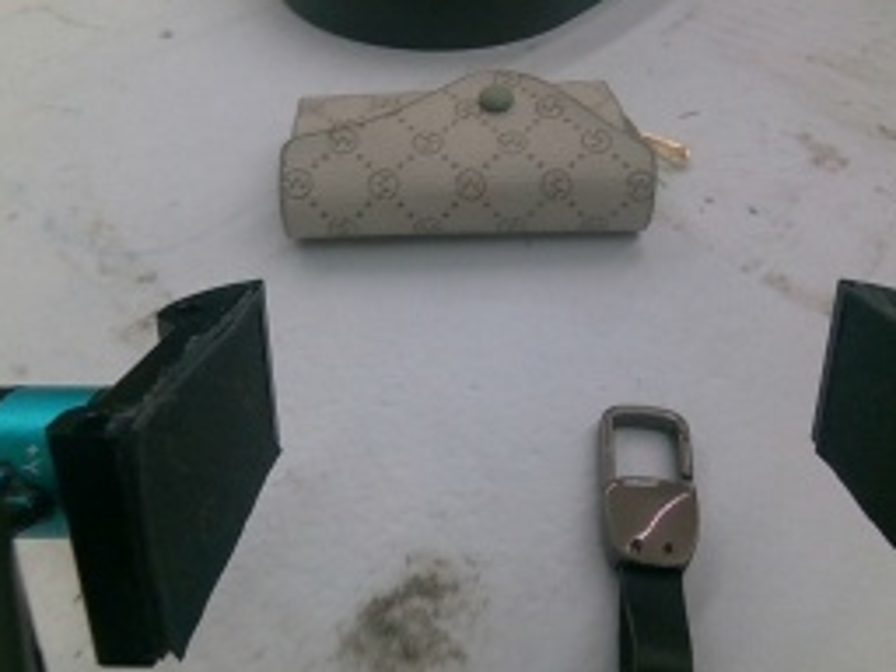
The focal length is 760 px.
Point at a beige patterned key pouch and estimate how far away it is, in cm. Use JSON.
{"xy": [470, 162], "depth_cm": 21.8}
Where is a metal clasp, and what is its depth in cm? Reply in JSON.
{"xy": [649, 502], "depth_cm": 16.8}
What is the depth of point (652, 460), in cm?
18.3
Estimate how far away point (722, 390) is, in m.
0.198
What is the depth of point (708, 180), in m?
0.255
